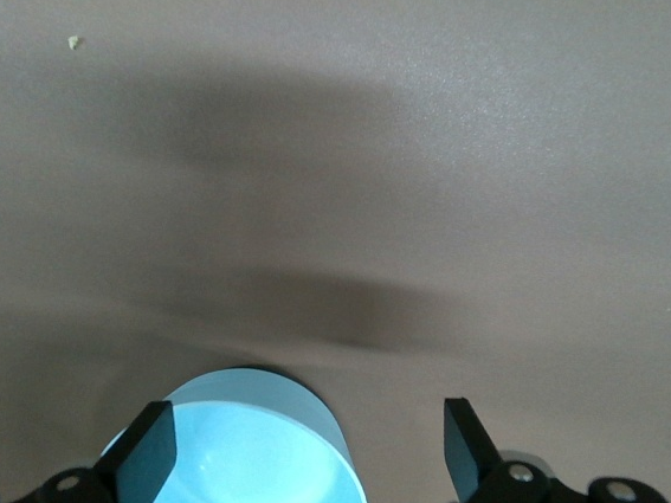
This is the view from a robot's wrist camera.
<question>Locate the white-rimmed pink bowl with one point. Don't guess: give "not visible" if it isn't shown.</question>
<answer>not visible</answer>
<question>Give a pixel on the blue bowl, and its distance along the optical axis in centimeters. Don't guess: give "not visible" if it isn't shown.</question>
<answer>(243, 459), 23.9 centimeters</answer>
